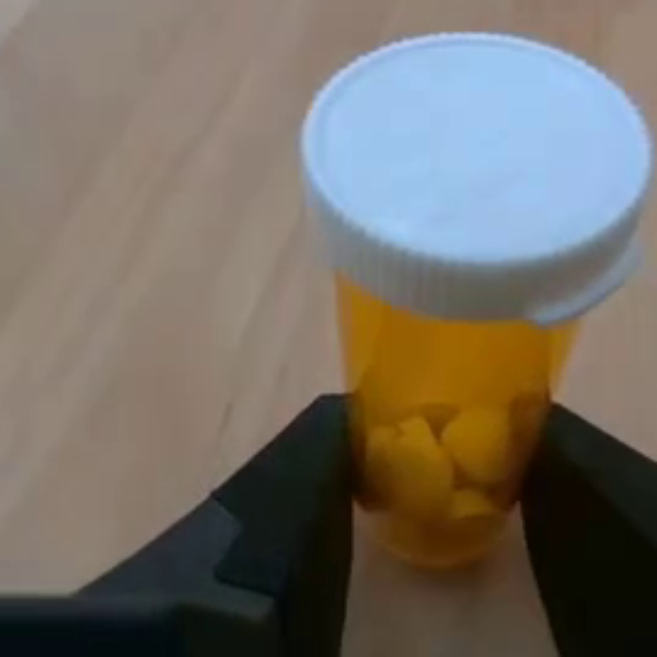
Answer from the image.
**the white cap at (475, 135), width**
2.4 cm, roughly.

